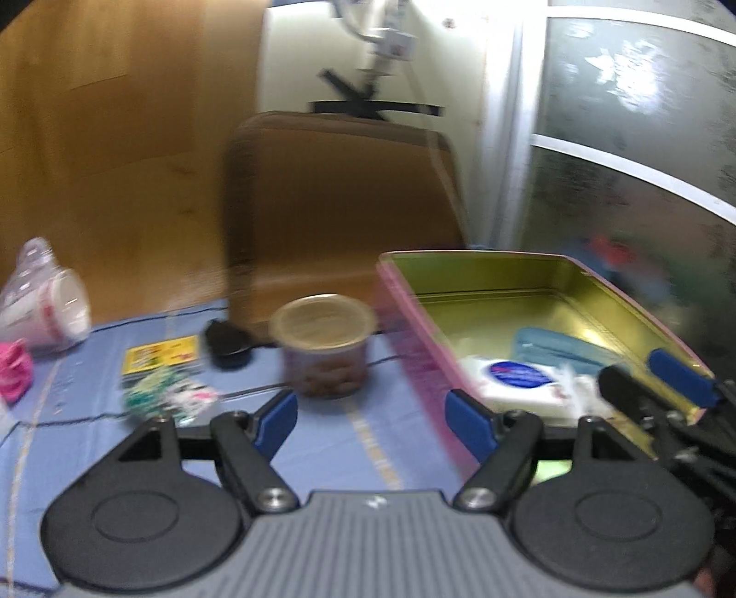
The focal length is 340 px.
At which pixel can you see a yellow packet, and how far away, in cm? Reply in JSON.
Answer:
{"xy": [161, 352], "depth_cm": 29.9}

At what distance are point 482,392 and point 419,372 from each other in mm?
55

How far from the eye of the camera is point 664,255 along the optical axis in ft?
1.247

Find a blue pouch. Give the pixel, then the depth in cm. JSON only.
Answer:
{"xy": [561, 345], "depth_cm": 32.4}

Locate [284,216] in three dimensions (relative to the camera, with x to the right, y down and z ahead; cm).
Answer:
(-12.4, -13.3, 44.4)

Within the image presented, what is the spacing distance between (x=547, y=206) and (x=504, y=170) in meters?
0.114

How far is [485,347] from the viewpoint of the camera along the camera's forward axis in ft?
1.207

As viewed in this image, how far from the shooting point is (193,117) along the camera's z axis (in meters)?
0.345

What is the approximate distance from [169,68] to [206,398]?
40.1cm

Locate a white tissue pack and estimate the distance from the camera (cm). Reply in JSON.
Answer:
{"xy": [515, 382], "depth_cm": 27.6}

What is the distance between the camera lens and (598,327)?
0.415 meters

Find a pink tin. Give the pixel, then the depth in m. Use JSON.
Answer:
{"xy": [506, 272], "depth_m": 0.452}

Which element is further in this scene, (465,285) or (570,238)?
(570,238)

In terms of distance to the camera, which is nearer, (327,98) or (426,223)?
(327,98)

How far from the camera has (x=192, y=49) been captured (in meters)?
0.289

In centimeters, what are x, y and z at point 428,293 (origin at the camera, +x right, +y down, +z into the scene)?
(6.7, -2.7, 43.0)

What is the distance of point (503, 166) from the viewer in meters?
0.599

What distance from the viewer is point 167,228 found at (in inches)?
15.78

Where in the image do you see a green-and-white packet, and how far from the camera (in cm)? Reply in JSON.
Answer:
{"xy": [170, 396], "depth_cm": 23.1}

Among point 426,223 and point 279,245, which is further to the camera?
point 426,223

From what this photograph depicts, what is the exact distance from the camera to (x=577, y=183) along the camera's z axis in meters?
0.490

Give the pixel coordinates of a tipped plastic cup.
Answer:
[46, 313]

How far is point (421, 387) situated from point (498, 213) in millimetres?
504
